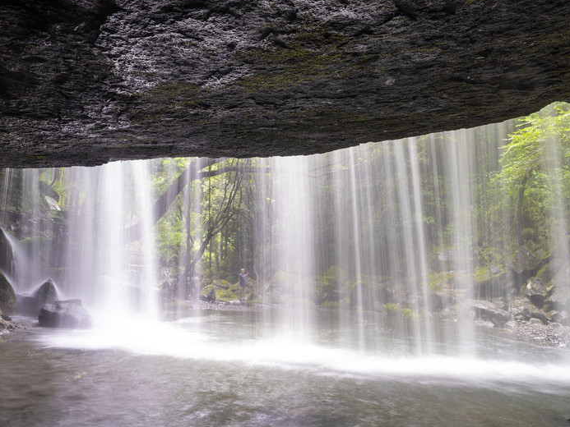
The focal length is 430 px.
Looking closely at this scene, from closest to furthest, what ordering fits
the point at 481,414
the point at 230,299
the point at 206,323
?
the point at 481,414 < the point at 206,323 < the point at 230,299

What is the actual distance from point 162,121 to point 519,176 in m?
19.5

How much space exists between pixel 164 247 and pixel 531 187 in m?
24.4

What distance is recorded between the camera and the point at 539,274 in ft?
58.6

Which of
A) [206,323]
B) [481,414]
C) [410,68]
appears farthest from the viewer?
[206,323]

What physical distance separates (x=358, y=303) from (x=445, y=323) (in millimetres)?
6335

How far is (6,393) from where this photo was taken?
5.71m

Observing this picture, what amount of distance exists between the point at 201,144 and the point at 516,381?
292 inches

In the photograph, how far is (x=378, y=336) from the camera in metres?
14.1

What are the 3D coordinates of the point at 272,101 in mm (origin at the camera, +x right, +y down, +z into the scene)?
(-110, -1043, 3970)

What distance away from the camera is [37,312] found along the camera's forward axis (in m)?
14.3

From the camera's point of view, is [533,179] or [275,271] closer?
[533,179]

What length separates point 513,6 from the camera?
2563 mm

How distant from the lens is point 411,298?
2169 centimetres

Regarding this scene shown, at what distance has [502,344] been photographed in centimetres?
1286

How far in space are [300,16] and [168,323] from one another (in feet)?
48.3

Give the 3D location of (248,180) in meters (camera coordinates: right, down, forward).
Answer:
(-2.03, -1.91, 24.47)

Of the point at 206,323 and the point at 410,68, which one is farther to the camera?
the point at 206,323

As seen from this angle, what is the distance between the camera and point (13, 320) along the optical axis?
487 inches

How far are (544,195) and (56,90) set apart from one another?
68.0 ft

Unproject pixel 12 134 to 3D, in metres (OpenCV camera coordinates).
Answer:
(-2.89, -0.85, 4.65)

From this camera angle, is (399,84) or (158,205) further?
(158,205)

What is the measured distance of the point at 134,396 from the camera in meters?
5.99
